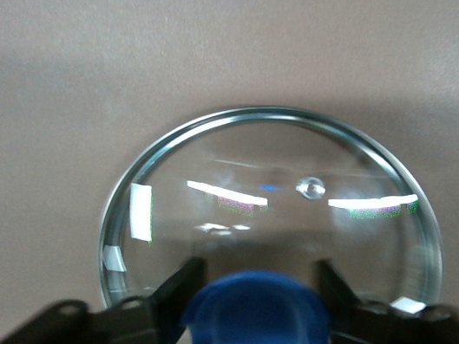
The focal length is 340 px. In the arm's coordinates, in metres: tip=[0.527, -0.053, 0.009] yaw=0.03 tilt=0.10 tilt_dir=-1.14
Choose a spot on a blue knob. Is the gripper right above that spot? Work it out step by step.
Blue knob: pixel (257, 314)
Spot straight below the gripper: (259, 284)
Offset right in the picture: about 0.000 m
Offset up in the picture: about 0.014 m (measured parallel to the ground, though from here the point appears below the landing spot)
Picture right, in the arm's axes = (cos(yaw), sin(yaw)) = (cos(0.03), sin(0.03)) = (1.000, 0.030)
Picture up, in the arm's axes = (-sin(yaw), cos(yaw)) = (-0.030, 1.000)
Move = offset right * picture right + offset up * picture up = 0.000 * (1.000, 0.030) + 0.014 * (-0.030, 1.000) = (0.000, 0.014) m
New position = tip + move = (0.527, -0.053) + (0.000, 0.014) = (0.527, -0.039) m
Length of the move = sqrt(0.000^2 + 0.014^2) = 0.014 m
Lined up (within 0.02 m)? 0.014 < 0.02, so yes
